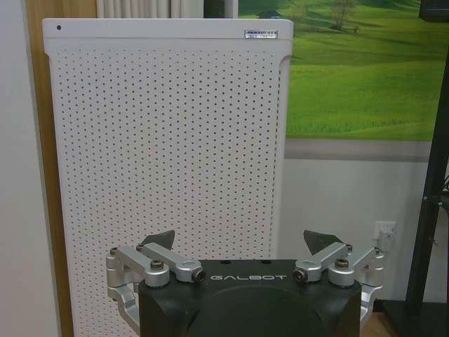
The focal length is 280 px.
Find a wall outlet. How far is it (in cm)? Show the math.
Position in the image: (386, 226)
Opposite edges: (374, 229), (394, 230)
Size in the image = √((394 - 374)² + (230 - 229)²) = 20 px
Actual size ≈ 8.4 cm
Depth = focal length × actual size / size in the image = 280 × 8.4 / 20 = 117.6 cm
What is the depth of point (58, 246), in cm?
76.5
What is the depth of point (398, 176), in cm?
113.2
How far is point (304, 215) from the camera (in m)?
1.197
